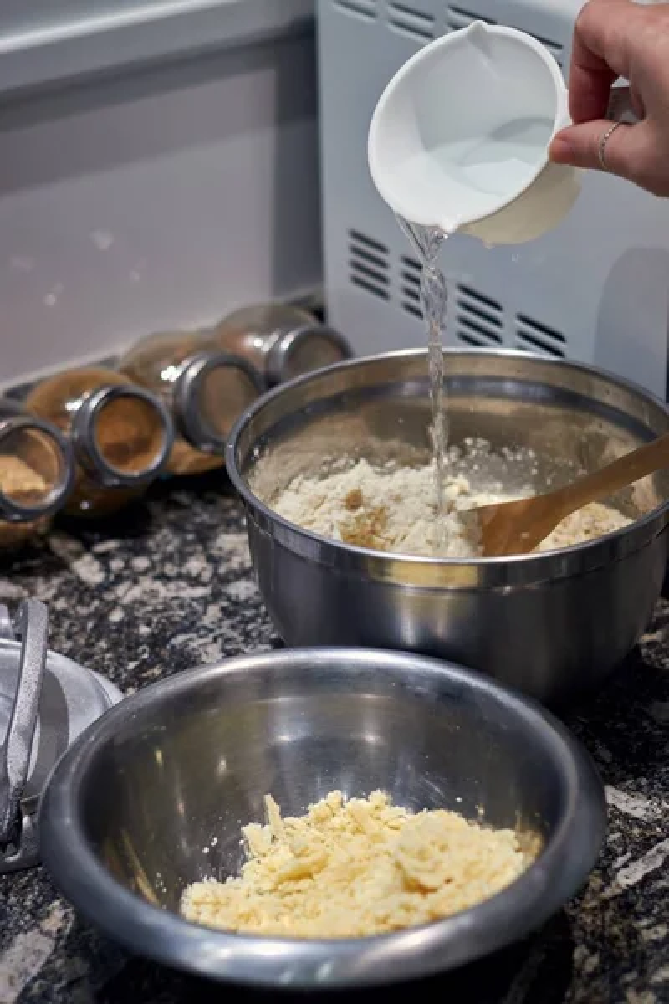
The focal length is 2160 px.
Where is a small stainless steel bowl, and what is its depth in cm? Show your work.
Location: (301, 753)
Edges: (40, 819), (597, 783)
Size in pixels = √((597 − 40)² + (819 − 783)²) = 558 px
Actual size ≈ 20.8 cm
Distance = focal length × actual size / size in pixels = 2160 × 20.8 / 558 = 80.5 cm
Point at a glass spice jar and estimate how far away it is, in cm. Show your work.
Location: (106, 435)
Edges: (74, 370), (134, 497)
Size in pixels = √((134 − 74)² + (497 − 370)²) = 140 px
Actual size ≈ 6.8 cm
Distance = focal length × actual size / size in pixels = 2160 × 6.8 / 140 = 104.9 cm
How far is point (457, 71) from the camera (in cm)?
88.3
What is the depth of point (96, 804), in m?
0.774
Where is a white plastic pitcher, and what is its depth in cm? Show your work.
Location: (475, 138)
Edges: (465, 29), (487, 243)
Size in pixels = √((487 − 465)² + (243 − 29)²) = 215 px
Actual size ≈ 8.7 cm
Distance = focal length × actual size / size in pixels = 2160 × 8.7 / 215 = 87.4 cm
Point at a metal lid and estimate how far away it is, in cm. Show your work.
Location: (122, 435)
Edges: (112, 384), (132, 486)
Size in pixels = √((132 − 112)² + (486 − 384)²) = 104 px
Actual size ≈ 5.0 cm
Distance = focal length × actual size / size in pixels = 2160 × 5.0 / 104 = 103.8 cm
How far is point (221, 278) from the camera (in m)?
1.169
